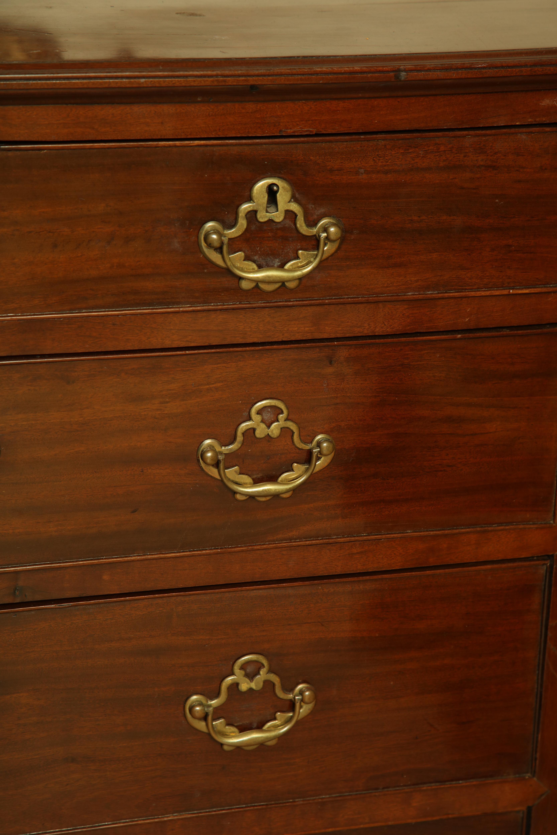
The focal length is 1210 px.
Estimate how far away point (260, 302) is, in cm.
86.8
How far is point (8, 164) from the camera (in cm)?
81.2
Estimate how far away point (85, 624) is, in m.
0.93
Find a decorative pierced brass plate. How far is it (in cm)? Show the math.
Pixel: (269, 210)
Edge pixels: (200, 247), (342, 230)
Span in pixels = √((342 − 200)² + (247 − 230)²) = 143 px
Real span ≈ 10.0 cm
Distance from the camera = focal length × real span ÷ span in pixels = 1210 × 10.0 ÷ 143 = 84.6 cm
